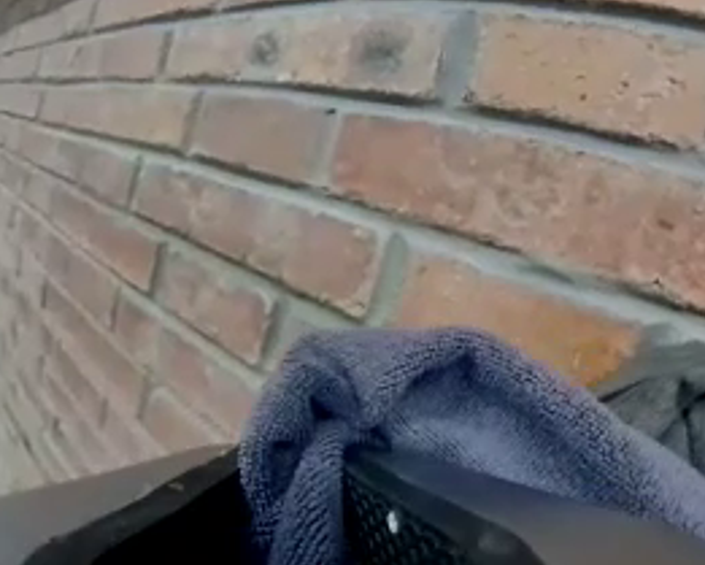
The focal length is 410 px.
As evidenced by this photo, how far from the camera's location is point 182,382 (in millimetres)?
292

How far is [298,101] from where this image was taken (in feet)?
0.735

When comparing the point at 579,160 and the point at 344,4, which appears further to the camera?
the point at 344,4

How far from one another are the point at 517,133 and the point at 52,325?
52.0cm

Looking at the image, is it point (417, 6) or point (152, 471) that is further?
point (417, 6)

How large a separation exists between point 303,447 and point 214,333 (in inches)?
7.53

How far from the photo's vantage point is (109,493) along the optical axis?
6.9 cm

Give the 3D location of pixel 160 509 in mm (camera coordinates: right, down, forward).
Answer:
(-36, 45, 69)

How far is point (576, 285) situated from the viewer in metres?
0.164

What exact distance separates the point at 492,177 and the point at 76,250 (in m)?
0.407

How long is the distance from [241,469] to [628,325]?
0.154 meters

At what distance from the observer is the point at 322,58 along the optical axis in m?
0.214

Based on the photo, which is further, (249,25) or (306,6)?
(249,25)

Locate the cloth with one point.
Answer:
(490,412)

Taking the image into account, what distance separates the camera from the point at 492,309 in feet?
0.598

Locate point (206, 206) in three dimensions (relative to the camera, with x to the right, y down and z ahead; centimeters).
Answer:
(-10.1, -5.2, 26.7)

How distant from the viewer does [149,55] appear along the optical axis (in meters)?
0.295

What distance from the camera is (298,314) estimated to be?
23.4cm
